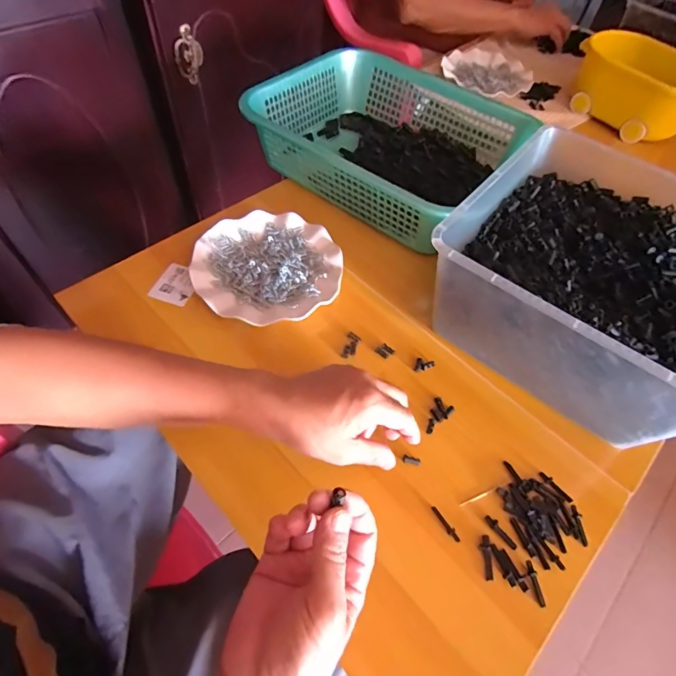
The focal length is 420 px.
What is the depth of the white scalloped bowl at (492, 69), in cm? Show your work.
Endpoints: (445, 55), (529, 89)
Physical span ≈ 18.7 cm
Span in pixels = sqrt((529 - 445)^2 + (89 - 55)^2) = 91 px
Depth = focal length * physical span / span in pixels = 420 * 18.7 / 91 = 86.3 cm
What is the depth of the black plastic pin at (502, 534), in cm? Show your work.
Endpoints: (487, 515), (513, 550)
Physical span ≈ 4.0 cm
Span in pixels = sqrt((513 - 487)^2 + (550 - 515)^2) = 44 px
Depth = focal length * physical span / span in pixels = 420 * 4.0 / 44 = 38.2 cm
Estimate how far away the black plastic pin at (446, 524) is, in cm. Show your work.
Endpoints: (430, 507), (459, 541)
Physical span ≈ 4.1 cm
Span in pixels = sqrt((459 - 430)^2 + (541 - 507)^2) = 45 px
Depth = focal length * physical span / span in pixels = 420 * 4.1 / 45 = 38.3 cm
